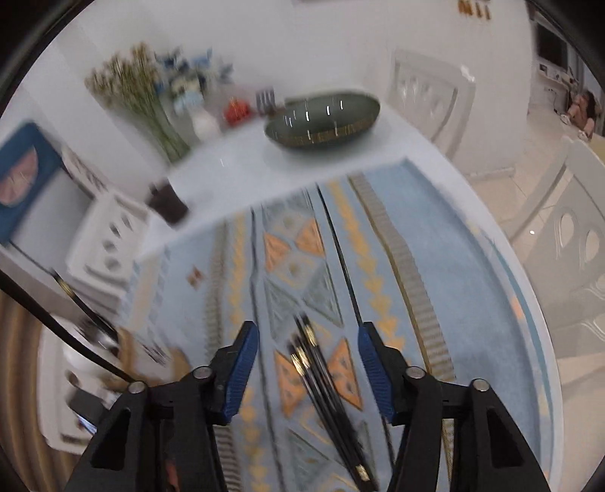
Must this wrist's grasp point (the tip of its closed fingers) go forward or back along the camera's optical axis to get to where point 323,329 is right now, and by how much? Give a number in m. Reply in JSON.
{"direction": "forward", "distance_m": 0.144}

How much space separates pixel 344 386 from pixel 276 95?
85.2cm

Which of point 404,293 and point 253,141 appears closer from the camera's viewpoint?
point 404,293

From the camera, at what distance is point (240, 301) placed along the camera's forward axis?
327mm

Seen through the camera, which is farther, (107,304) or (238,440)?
(107,304)

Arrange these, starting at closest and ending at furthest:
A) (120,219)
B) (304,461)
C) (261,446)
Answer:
1. (304,461)
2. (261,446)
3. (120,219)

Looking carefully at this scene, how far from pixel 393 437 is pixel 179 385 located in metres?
0.229

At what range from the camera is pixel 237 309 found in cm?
32.1

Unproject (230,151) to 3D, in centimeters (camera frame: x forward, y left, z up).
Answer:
(62.2, 22.5, 35.5)

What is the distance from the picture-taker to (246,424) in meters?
0.238

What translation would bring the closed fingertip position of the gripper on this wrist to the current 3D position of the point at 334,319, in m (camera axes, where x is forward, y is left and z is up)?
(0.146, -0.035, -0.025)

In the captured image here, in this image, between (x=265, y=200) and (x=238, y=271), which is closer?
(x=238, y=271)

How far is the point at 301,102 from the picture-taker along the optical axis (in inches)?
19.42

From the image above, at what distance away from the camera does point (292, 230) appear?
37.3 centimetres

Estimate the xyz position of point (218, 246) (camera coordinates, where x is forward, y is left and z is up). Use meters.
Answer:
(0.413, 0.159, 0.041)

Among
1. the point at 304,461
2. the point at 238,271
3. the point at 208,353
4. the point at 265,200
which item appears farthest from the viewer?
the point at 265,200

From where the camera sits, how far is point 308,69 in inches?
24.15

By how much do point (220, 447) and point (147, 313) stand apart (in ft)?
0.971

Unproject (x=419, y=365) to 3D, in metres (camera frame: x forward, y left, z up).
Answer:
(0.216, -0.126, -0.105)

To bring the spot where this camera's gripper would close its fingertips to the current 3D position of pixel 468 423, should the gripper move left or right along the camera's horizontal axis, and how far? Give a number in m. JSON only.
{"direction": "right", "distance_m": 0.052}

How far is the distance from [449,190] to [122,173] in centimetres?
100.0

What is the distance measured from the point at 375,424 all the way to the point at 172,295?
392mm

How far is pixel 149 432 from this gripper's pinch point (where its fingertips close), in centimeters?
9.7

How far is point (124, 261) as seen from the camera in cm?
55.2

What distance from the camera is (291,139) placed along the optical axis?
1.297ft

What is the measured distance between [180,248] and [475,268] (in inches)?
20.85

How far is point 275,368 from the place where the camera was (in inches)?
10.51
